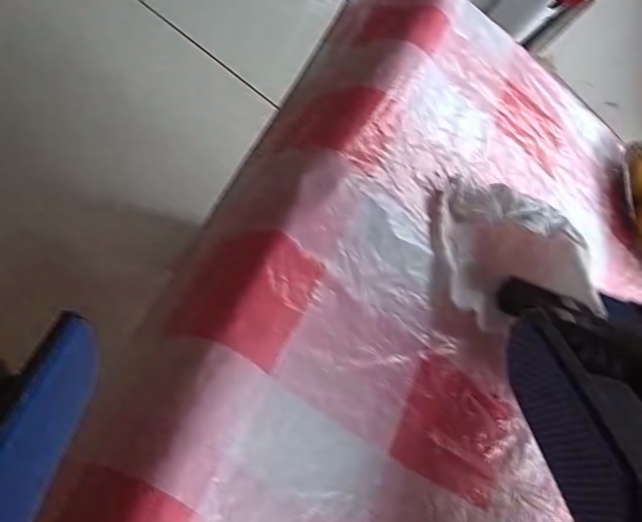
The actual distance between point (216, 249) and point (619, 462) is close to 18.1 cm.
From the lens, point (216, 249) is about 23.3 cm away.
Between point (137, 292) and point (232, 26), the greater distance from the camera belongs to point (232, 26).
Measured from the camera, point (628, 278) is 35.5 cm away.
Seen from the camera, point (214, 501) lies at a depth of 17.3 cm.
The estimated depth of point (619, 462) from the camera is 7.6 cm.
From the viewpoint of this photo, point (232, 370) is 19.4 cm away.
